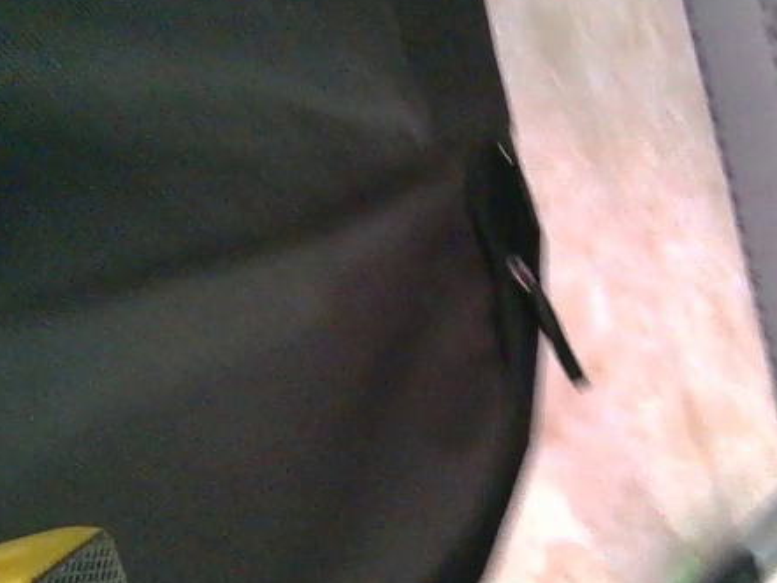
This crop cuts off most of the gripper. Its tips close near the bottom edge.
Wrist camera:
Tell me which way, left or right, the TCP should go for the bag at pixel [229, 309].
left
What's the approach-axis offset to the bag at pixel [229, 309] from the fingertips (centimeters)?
10 cm
